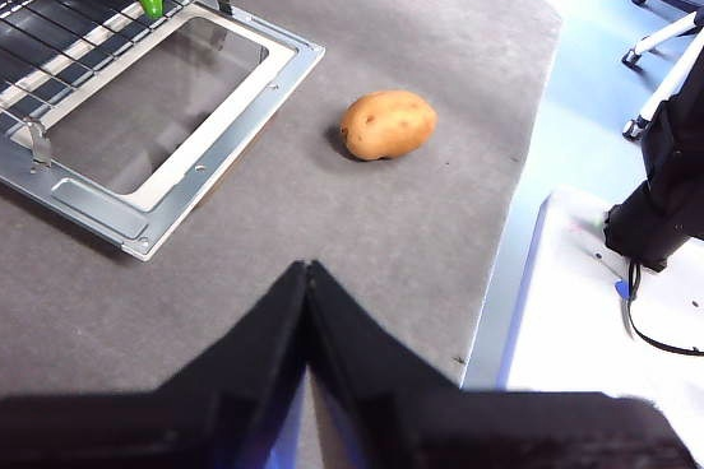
Ignore everything else; how wide is the potato? Tell me briefly.
=> Probably around 6.1 cm.
Give me a length estimate for the potato. Tell me briefly.
=> Around 9.2 cm, longest side.
Estimate the distance between the camera and the potato. Tell me briefly.
=> The depth is 51.7 cm.
